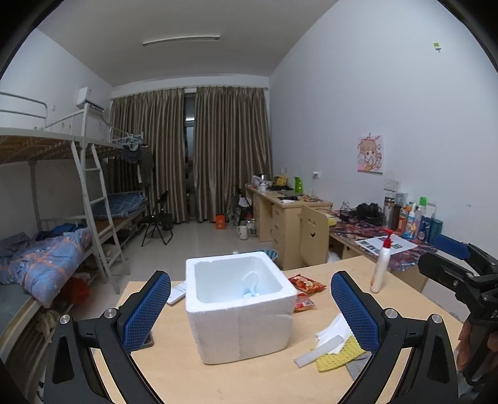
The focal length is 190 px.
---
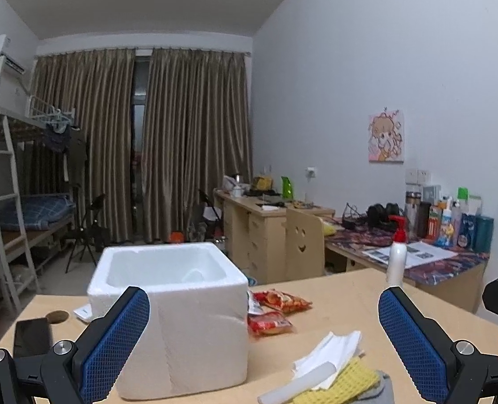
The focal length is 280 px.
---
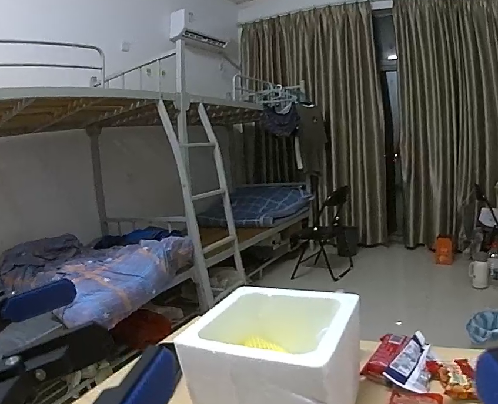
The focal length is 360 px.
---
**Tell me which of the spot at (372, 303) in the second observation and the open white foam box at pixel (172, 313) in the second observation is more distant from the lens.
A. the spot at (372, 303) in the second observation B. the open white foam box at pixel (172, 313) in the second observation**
A

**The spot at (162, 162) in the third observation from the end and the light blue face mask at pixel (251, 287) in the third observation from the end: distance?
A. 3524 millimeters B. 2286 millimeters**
A

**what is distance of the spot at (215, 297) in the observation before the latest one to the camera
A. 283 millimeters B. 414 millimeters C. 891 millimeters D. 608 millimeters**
A

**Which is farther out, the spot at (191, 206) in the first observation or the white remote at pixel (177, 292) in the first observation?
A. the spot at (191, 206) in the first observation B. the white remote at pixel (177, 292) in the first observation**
A

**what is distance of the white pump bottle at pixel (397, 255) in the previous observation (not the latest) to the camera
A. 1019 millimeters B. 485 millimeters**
B

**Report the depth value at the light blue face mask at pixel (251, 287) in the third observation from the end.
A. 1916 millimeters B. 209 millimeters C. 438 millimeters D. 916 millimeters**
C

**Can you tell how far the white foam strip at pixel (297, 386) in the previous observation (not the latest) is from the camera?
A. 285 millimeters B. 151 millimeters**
A

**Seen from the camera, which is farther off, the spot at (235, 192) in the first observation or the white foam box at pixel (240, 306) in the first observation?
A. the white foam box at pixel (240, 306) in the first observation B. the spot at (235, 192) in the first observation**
B

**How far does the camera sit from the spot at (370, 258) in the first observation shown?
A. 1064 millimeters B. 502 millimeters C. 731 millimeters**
C

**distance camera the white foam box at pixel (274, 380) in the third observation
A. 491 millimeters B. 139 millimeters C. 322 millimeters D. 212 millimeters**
C

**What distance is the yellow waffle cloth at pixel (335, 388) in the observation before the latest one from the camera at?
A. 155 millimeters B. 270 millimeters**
B

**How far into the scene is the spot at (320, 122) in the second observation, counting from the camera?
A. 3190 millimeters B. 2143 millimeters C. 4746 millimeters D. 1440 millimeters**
B

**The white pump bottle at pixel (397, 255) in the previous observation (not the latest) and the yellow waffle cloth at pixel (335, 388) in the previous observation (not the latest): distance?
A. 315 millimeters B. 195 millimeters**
A

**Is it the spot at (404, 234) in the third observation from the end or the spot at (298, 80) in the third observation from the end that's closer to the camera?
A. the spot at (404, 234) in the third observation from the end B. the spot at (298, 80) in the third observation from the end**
A

